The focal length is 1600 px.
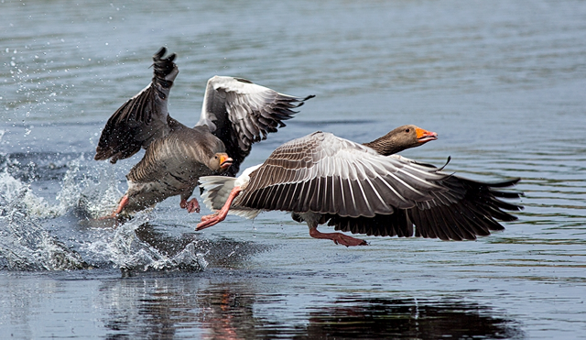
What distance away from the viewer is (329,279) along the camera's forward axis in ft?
45.2

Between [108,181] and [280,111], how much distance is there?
3.40 meters

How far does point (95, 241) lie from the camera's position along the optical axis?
656 inches

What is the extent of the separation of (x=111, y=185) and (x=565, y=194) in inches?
239

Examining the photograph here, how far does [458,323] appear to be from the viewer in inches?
436

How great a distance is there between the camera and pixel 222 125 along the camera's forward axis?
1959cm

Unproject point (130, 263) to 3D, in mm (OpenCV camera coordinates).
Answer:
(-1500, 862, 14742)

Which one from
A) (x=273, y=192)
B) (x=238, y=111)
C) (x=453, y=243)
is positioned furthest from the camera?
(x=238, y=111)

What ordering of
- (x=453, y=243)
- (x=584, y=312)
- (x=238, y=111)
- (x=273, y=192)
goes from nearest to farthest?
(x=584, y=312) → (x=273, y=192) → (x=453, y=243) → (x=238, y=111)

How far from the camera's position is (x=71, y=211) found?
20250 millimetres

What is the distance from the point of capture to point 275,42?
4637cm

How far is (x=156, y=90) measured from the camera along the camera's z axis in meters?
17.2

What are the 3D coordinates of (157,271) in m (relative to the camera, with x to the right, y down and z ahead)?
(-1.25, 0.93, 14.62)

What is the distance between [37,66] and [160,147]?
21211 millimetres

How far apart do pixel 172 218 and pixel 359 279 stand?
6.63 m

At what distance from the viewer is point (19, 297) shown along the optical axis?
12.4 meters

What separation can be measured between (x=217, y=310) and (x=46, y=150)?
48.6 ft

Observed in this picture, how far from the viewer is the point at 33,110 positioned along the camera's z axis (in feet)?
106

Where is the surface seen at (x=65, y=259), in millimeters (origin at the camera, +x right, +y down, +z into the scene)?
(-2127, 839, 14930)

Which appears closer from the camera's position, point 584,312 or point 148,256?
point 584,312

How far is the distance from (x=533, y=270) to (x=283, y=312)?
3.22m

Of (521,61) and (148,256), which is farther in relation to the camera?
(521,61)

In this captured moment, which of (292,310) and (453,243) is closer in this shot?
(292,310)
